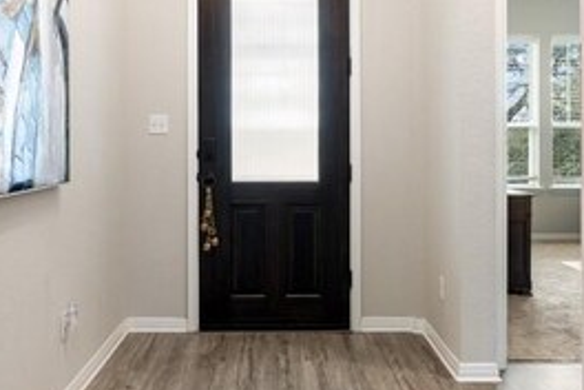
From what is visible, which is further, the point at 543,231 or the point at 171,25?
the point at 543,231

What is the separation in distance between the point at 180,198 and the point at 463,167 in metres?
1.65

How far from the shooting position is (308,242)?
13.2 feet

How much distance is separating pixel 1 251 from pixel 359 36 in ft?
8.06

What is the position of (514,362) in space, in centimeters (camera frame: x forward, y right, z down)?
(347, 109, 81)

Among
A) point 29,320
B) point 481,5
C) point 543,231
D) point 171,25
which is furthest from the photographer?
point 543,231

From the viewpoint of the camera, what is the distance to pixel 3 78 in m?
2.02

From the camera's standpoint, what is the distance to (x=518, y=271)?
4.96m

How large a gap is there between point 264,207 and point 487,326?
1.42 metres

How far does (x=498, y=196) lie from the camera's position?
127 inches

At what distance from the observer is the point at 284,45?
3.94m

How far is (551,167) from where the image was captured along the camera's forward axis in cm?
818

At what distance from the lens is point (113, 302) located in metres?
3.68

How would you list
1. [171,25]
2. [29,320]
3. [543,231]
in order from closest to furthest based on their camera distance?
[29,320] < [171,25] < [543,231]

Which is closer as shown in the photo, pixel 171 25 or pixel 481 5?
pixel 481 5

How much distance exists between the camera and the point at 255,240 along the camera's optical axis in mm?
4035

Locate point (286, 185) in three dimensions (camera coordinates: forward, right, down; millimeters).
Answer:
(3991, -34, -64)

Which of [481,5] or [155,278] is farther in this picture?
[155,278]

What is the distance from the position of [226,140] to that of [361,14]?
1.06m

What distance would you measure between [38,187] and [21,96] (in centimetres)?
34

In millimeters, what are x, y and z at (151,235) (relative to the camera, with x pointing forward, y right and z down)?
(4000, -815, 230)

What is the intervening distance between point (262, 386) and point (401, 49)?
6.65ft

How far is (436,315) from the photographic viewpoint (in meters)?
3.72
